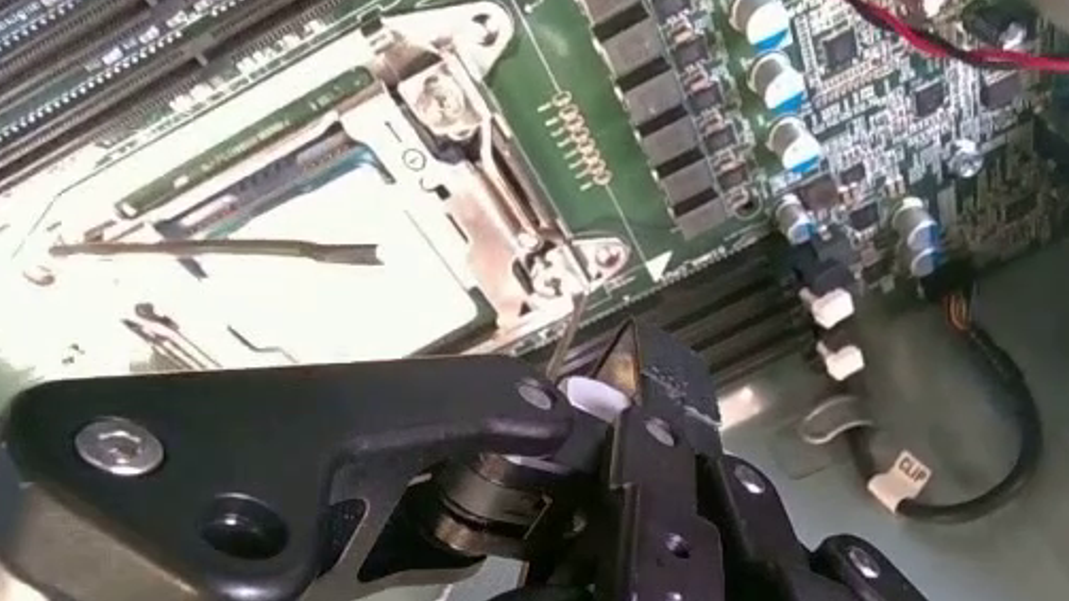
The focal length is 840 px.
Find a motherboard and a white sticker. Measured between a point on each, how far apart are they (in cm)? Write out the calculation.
Motherboard: pixel (251, 132), depth ≈ 14.2 cm
White sticker: pixel (904, 478), depth ≈ 19.9 cm
Gap in the image plane ≈ 14.5 cm
Depth gap = 19.9 − 14.2 = 5.7 cm
Distance = √(gap in the image plane² + depth gap²) = √(14.5² + 5.7²) = 15.6 cm
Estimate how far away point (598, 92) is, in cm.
15.5
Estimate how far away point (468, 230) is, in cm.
16.2
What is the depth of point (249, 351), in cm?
17.0
